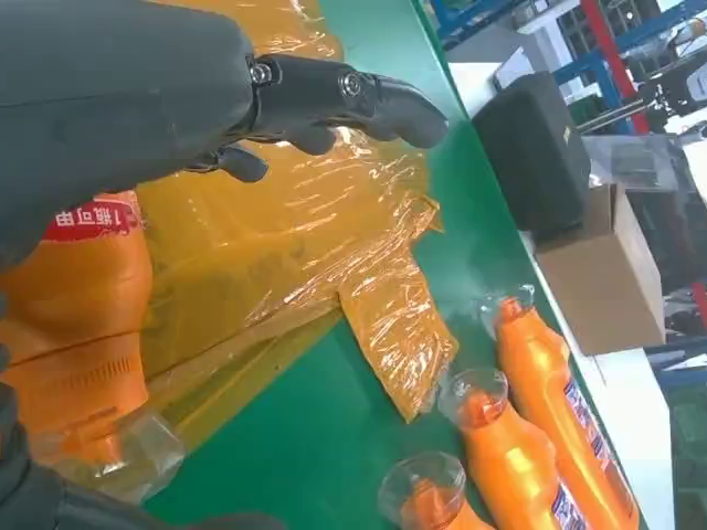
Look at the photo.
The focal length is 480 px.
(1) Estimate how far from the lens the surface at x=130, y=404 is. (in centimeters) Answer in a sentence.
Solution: The surface at x=130, y=404 has a depth from the camera of 16.6 cm.
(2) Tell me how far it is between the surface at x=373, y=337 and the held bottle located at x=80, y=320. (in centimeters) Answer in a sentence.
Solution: The real-world distance between the surface at x=373, y=337 and the held bottle located at x=80, y=320 is approximately 25.7 cm.
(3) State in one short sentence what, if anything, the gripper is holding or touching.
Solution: The robot hand appears to be holding an orange bottle with a clear cap.
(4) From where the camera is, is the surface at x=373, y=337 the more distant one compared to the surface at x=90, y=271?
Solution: yes
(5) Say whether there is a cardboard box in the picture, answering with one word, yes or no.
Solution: Yes
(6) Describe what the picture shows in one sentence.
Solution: A dark robotic hand reaches over a green surface with a sheet of shiny orange-yellow plastic and several orange bottles, with a cardboard box and workshop equipment in the background.
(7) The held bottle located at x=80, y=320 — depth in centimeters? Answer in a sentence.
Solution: The scene depth at the held bottle located at x=80, y=320 is 15.5 cm.
